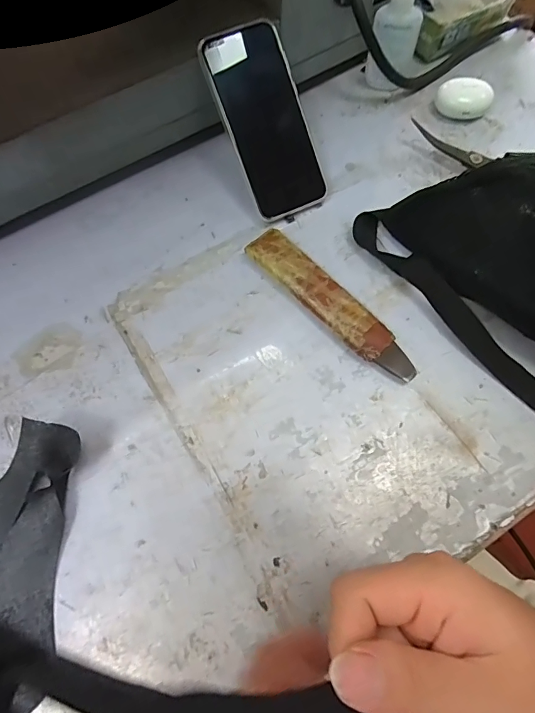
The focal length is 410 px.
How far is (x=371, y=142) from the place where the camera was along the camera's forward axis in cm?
45.0

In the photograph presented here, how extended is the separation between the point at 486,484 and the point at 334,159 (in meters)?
0.350

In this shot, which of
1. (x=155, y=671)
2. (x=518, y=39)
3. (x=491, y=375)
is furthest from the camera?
(x=518, y=39)

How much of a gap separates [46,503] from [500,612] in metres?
0.307

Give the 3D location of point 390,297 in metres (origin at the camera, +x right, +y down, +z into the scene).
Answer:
(0.113, -0.055, 0.378)

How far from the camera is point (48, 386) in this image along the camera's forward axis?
358 mm

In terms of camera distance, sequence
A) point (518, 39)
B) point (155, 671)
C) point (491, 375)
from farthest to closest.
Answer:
point (518, 39) > point (491, 375) > point (155, 671)

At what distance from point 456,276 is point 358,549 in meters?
0.246

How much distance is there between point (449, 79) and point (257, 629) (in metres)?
0.580

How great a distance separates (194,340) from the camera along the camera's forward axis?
0.370m

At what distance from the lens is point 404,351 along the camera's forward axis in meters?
0.361

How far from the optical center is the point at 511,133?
45.0cm

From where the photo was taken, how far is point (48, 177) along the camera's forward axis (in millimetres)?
387

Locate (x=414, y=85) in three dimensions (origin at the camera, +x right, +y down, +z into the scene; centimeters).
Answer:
(16.8, -31.2, 47.2)

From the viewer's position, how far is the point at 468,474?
1.047 feet

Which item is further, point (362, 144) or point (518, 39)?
point (518, 39)

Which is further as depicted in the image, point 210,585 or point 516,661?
point 210,585

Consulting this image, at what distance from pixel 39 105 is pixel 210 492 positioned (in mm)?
357

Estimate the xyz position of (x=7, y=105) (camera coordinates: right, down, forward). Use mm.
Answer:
(-222, -215, 351)

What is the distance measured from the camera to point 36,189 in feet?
1.278

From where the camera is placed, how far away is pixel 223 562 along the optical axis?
0.999 ft

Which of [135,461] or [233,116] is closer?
[135,461]

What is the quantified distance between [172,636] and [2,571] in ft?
0.449
